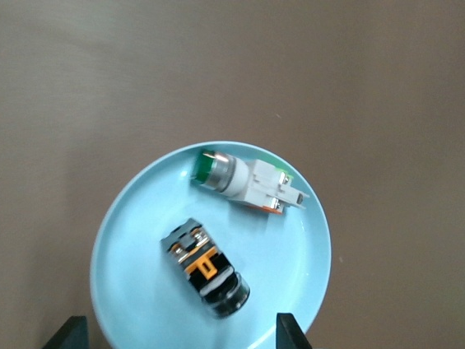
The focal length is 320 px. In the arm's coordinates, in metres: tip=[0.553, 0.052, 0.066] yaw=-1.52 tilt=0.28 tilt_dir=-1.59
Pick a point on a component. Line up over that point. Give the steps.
Component: at (222, 288)
Going straight down, the gripper lands at: (161, 273)
Gap right in the image ~ 0.036 m
Gap up in the image ~ -0.004 m
Image right, in the arm's axes = (cos(yaw), sin(yaw)) = (cos(-1.52), sin(-1.52)) = (0.051, -0.999)
Image up, in the arm's axes = (-sin(yaw), cos(yaw)) = (0.999, 0.051)
Move = gap right * image right + gap up * image up = 0.036 * (0.051, -0.999) + (-0.004) * (0.999, 0.051) = (-0.002, -0.036) m
Target = tip + move = (0.553, 0.052) + (-0.002, -0.036) = (0.551, 0.016) m
Distance to move = sqrt((-0.002)**2 + (-0.036)**2) = 0.036 m
Lined up already (within 0.02 m)? 0.036 >= 0.02, so no
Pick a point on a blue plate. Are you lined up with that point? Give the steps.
Blue plate: at (155, 320)
Going straight down, the gripper lands at: (161, 273)
Gap right in the image ~ -0.007 m
Gap up in the image ~ -0.037 m
Image right, in the arm's axes = (cos(yaw), sin(yaw)) = (cos(-1.52), sin(-1.52)) = (0.051, -0.999)
Image up, in the arm's axes = (-sin(yaw), cos(yaw)) = (0.999, 0.051)
Move = gap right * image right + gap up * image up = -0.007 * (0.051, -0.999) + (-0.037) * (0.999, 0.051) = (-0.037, 0.005) m
Target = tip + move = (0.553, 0.052) + (-0.037, 0.005) = (0.516, 0.057) m
Distance to move = sqrt((-0.037)**2 + 0.005**2) = 0.037 m
Lined up (within 0.02 m)? 0.037 >= 0.02, so no
